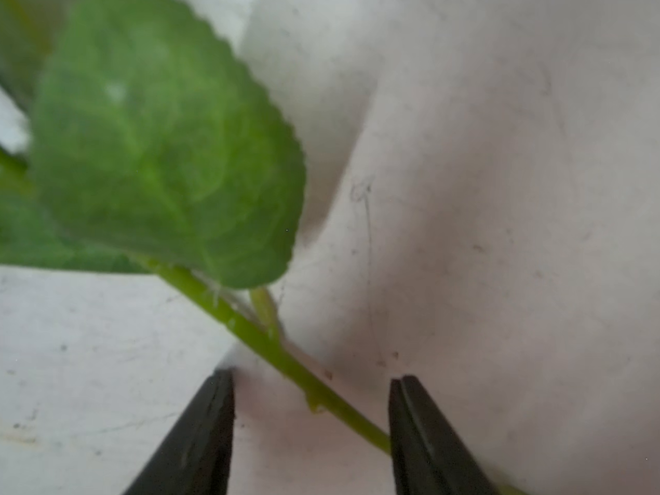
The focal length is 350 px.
Where does the stem near <240, 321> sit laterally compared with the fingertips? -> For the stem near <240, 321>: 0.020 m to the left.
Vertical misalignment, gripper frame, to the stem near <240, 321>: how much and which way? -> Target offset 0.022 m up.
